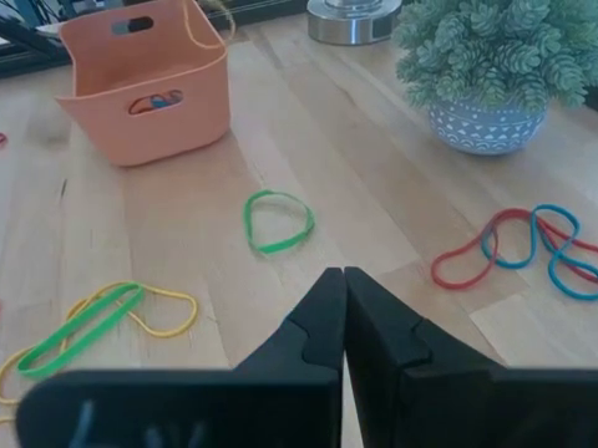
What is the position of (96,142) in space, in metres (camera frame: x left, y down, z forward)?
(0.165, -0.067, 0.333)

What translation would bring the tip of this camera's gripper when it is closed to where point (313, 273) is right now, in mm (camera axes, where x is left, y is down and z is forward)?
(3, 14, 164)

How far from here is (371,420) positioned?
0.258 ft

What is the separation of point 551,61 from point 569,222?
0.366 feet

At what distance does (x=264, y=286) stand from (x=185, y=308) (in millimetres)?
52

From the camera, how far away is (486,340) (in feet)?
0.749

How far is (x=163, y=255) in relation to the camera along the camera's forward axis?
0.969 ft

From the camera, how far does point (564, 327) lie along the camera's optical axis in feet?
0.750

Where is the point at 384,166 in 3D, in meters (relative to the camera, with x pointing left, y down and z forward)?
(-0.073, -0.050, 0.346)

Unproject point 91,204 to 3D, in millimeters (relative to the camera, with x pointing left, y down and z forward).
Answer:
(174, -16, 342)

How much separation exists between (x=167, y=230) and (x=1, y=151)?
239 millimetres

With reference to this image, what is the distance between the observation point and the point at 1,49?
55.5 cm

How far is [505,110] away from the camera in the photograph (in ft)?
0.941

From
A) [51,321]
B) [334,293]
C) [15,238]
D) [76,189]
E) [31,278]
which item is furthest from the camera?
[76,189]

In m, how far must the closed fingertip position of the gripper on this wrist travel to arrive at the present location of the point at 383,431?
0.042

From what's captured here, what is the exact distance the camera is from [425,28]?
292 mm

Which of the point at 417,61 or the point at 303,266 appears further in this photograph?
the point at 417,61

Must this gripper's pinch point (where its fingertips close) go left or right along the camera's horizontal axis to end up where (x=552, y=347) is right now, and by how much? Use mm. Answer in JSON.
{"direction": "right", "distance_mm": 128}

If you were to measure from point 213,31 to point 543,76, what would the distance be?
27.5 cm

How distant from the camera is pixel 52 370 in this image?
0.237 m

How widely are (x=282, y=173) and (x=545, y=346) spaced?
0.229 m

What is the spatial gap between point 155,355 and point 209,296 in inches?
1.88

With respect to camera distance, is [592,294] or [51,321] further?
[51,321]

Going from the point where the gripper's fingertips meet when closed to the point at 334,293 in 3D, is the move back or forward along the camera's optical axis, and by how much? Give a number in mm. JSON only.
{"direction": "back", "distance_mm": 23}

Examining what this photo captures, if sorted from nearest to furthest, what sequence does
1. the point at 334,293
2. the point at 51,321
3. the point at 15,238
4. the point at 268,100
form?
1. the point at 334,293
2. the point at 51,321
3. the point at 15,238
4. the point at 268,100

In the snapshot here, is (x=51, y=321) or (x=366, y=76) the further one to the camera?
(x=366, y=76)

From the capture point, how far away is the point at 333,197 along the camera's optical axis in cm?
32.4
